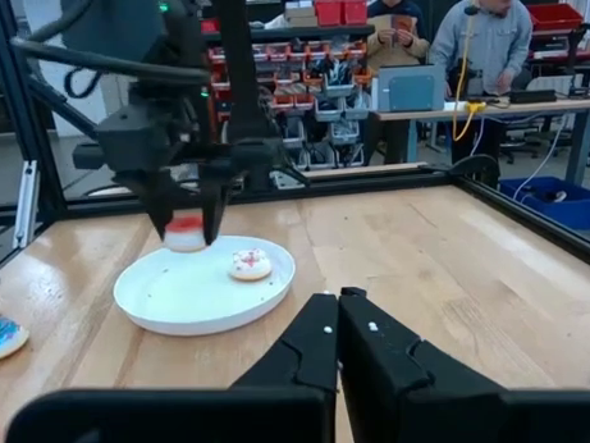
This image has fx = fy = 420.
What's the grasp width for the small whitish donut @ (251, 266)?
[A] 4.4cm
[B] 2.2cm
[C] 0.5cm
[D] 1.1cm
[A] 4.4cm
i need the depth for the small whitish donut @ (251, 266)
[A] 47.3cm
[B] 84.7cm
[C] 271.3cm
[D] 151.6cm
[A] 47.3cm
